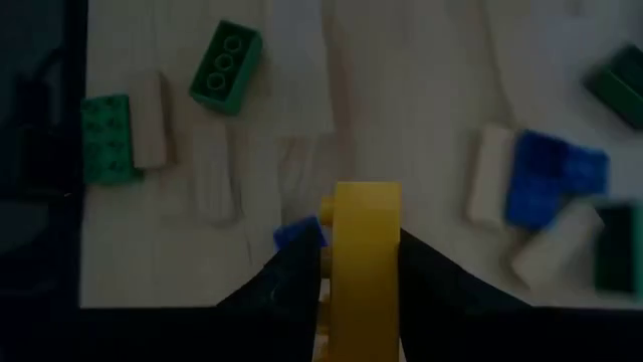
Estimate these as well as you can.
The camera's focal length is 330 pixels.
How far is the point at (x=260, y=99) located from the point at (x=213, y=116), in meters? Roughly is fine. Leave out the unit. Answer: 0.04
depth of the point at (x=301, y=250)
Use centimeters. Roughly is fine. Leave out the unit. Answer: 8
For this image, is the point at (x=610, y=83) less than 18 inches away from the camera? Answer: yes
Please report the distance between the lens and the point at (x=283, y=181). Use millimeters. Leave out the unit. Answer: 246
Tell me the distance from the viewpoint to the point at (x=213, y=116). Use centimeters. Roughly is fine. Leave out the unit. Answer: 25
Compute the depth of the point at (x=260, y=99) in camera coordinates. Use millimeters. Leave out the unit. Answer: 258
